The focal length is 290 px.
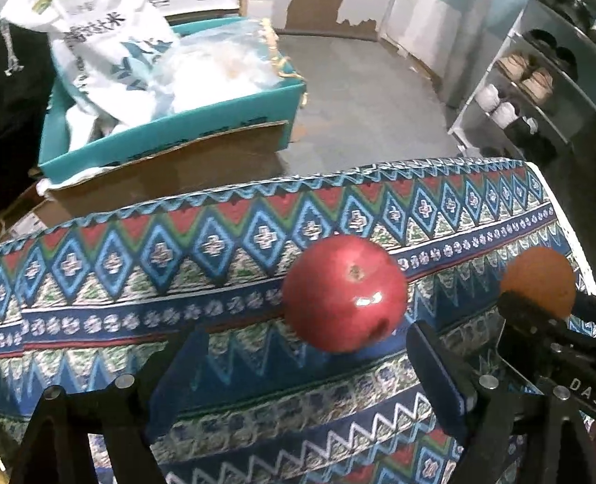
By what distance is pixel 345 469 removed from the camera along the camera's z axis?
0.469 ft

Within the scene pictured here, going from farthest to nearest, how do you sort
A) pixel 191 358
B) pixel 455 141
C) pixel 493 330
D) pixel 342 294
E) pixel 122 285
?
pixel 455 141 → pixel 493 330 → pixel 122 285 → pixel 342 294 → pixel 191 358

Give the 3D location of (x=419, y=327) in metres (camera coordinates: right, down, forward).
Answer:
(0.043, 0.030, 0.092)

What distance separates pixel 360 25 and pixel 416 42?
32.7cm

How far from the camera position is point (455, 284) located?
0.223 metres

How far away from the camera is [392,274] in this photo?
14.7cm

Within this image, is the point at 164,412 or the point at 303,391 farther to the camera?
the point at 303,391

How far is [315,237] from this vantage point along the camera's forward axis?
20.5 cm

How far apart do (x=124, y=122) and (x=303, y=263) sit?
0.999 feet

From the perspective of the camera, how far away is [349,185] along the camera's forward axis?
0.723 ft

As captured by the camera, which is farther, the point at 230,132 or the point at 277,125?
the point at 277,125

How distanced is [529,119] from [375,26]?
110.3cm

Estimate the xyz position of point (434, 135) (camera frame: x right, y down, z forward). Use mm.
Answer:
(518, -407, 949)

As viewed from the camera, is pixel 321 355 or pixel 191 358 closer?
pixel 191 358

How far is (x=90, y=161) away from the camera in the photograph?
0.252 meters

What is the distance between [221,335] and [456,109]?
54.48 inches

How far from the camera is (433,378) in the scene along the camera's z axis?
7.4 centimetres

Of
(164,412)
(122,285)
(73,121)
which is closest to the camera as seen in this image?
(164,412)

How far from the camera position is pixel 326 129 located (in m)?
0.835

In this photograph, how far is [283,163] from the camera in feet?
2.411

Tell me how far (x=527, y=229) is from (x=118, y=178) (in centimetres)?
50.3

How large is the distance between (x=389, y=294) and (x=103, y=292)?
0.177 metres

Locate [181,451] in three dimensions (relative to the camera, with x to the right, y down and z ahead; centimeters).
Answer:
(-7.1, 12.5, 12.7)
